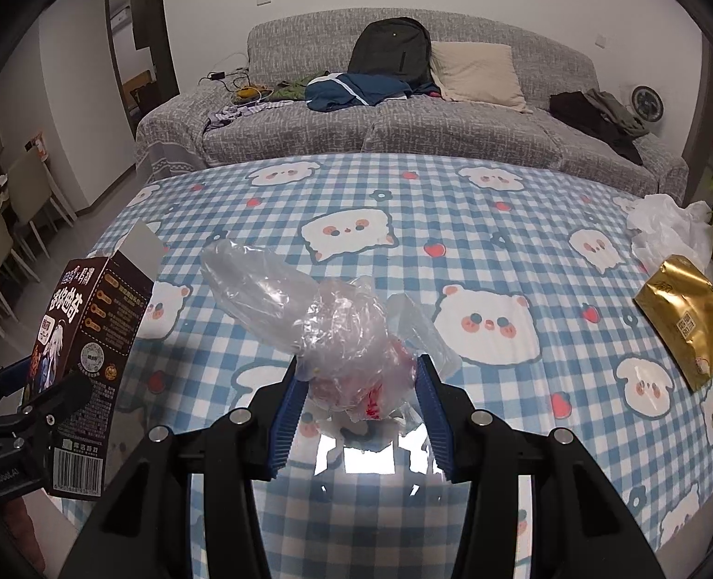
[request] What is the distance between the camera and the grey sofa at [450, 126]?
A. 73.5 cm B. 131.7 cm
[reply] A
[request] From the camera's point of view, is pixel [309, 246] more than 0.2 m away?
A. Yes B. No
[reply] A
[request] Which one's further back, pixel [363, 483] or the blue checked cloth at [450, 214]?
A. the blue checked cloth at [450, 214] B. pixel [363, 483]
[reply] A
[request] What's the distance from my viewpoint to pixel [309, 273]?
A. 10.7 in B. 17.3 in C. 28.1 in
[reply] A
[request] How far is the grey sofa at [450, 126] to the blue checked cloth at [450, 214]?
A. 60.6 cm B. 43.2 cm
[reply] A
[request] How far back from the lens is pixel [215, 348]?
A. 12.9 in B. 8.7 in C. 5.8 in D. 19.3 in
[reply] B
